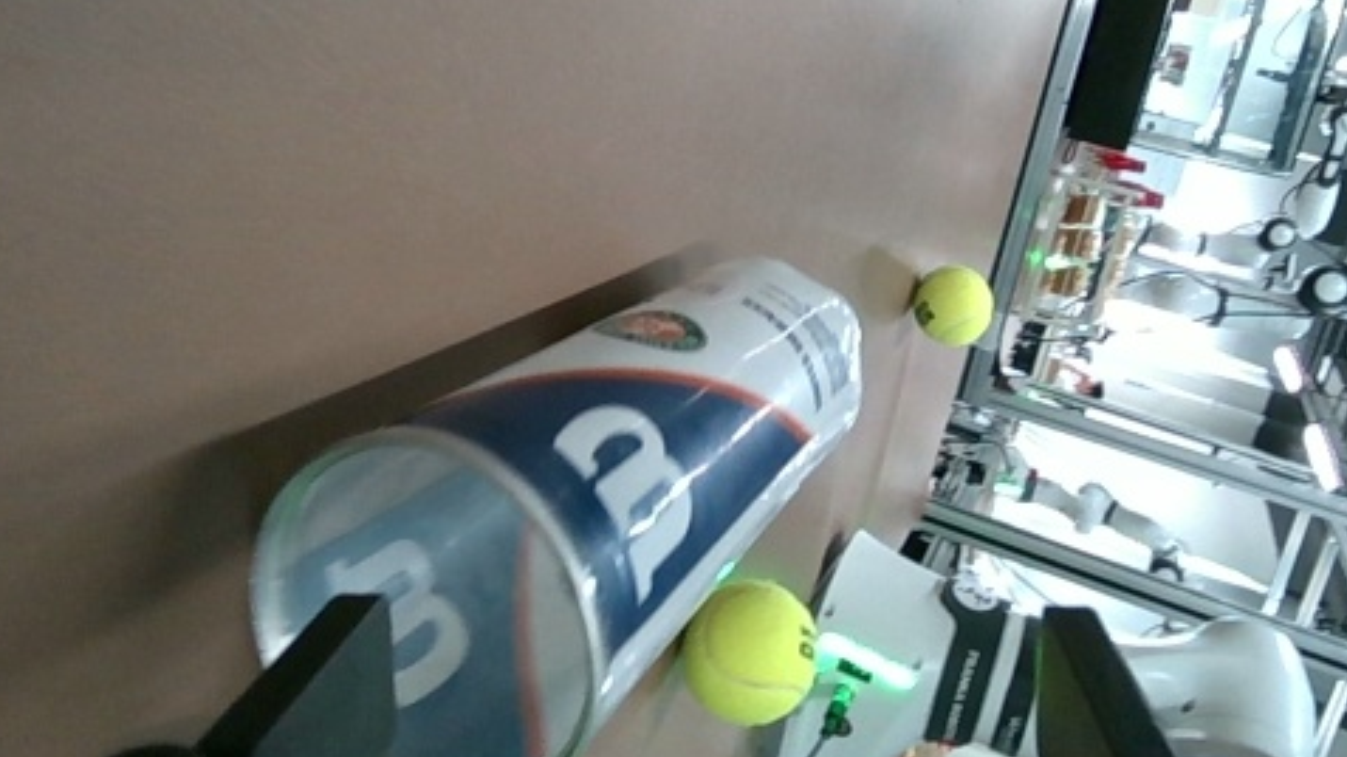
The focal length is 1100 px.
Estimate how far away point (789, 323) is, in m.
0.310
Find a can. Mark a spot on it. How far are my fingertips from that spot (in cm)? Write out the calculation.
Where the fingertips would meet: at (716, 666), depth ≈ 16.4 cm
Can: at (554, 515), depth ≈ 19.9 cm
Forward = object depth − fingertip depth = 19.9 − 16.4 = 3.5 cm
Right of the fingertips ≈ -3.2 cm
Down from the fingertips ≈ -1.4 cm
Total distance = √(forward² + right² + down²) = √(3.5² + (-3.2)² + (-1.4)²) = 4.9 cm
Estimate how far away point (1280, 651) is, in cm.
88.4
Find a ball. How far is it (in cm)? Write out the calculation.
Location: (749, 642)
Edge pixels: (748, 583), (748, 724)
Span in pixels = 724 − 583 = 141 px
Actual span ≈ 6.6 cm
Depth = focal length × actual span ÷ span in pixels = 1100 × 6.6 ÷ 141 = 51.5 cm
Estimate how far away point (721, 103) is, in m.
0.375
